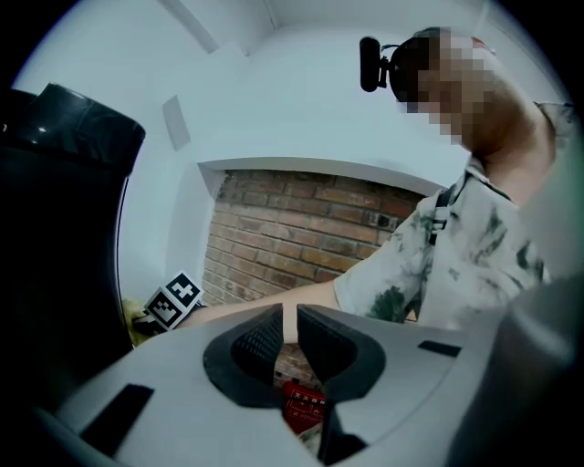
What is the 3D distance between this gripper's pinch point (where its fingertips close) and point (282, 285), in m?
0.421

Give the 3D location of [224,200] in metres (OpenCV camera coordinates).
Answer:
(-0.318, -0.164, 0.611)

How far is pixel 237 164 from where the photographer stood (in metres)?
0.476

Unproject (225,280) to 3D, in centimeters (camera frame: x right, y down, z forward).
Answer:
(-30.0, 21.1, 57.7)

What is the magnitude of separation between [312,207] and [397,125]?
385 millimetres

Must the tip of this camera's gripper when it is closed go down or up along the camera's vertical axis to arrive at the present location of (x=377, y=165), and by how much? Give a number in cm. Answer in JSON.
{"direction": "up", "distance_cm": 22.9}

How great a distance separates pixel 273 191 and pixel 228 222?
25.0 cm

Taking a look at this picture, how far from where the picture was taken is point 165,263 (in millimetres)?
450

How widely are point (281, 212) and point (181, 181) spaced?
44.4 centimetres

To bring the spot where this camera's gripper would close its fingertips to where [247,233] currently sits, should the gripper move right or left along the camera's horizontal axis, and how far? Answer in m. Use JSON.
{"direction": "left", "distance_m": 0.191}

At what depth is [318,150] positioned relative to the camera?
33.7 cm

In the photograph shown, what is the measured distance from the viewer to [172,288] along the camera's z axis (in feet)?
0.578

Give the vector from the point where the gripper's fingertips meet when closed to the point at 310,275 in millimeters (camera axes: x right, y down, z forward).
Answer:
(61, 96, 370)

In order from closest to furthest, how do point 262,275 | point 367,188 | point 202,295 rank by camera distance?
point 367,188 < point 262,275 < point 202,295

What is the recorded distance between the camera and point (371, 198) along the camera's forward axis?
17.12 inches

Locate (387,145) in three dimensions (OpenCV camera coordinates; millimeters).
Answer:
(257, -240, 287)

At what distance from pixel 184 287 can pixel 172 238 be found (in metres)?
0.417

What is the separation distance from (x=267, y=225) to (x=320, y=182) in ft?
0.859

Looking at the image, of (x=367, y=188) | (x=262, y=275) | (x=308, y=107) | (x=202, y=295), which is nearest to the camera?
(x=308, y=107)

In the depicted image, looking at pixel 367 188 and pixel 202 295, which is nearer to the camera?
pixel 367 188

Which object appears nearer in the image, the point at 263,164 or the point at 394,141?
the point at 394,141

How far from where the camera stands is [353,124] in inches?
12.27

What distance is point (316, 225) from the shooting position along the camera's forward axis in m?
0.486

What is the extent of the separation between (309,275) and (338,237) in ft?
0.553

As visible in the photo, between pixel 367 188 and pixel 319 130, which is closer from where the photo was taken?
pixel 319 130

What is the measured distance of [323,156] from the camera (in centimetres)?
33.4

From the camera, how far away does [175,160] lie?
46.6 cm
